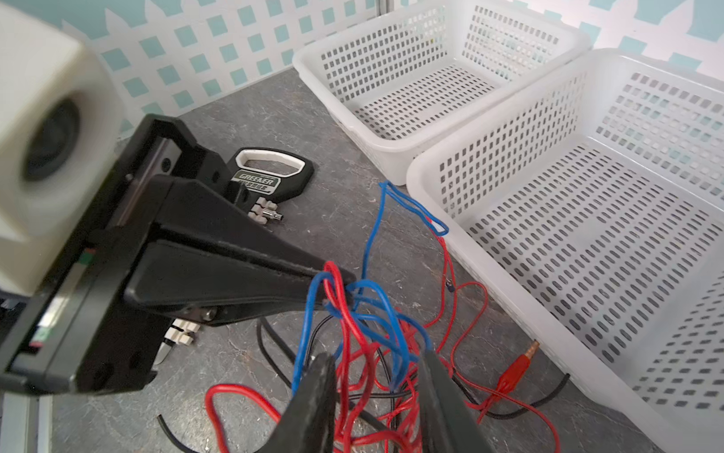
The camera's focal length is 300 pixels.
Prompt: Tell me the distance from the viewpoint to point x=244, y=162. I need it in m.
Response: around 0.460 meters

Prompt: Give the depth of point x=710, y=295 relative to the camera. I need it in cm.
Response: around 25.7 centimeters

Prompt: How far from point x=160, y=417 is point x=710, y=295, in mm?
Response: around 502 millimeters

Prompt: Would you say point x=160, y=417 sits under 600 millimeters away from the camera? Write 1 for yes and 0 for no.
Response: 1

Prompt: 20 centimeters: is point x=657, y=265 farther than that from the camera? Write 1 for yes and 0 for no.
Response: 1

